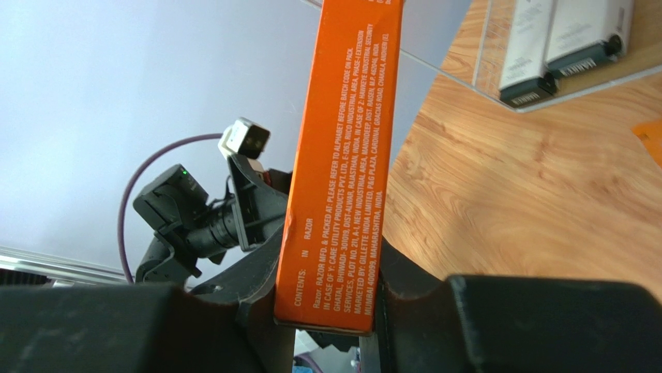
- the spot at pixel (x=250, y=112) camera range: 69.2 centimeters
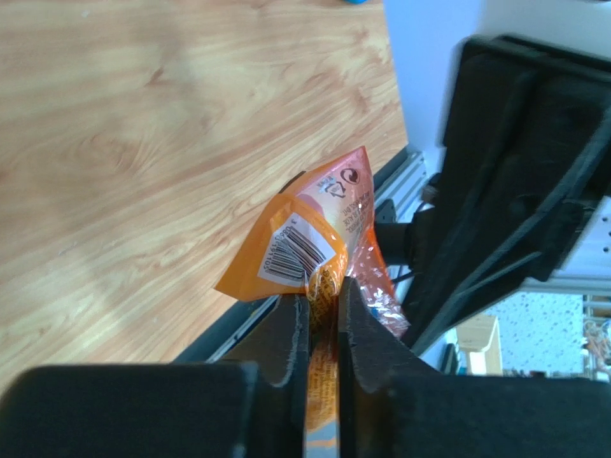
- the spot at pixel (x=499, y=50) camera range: 14.1 centimeters
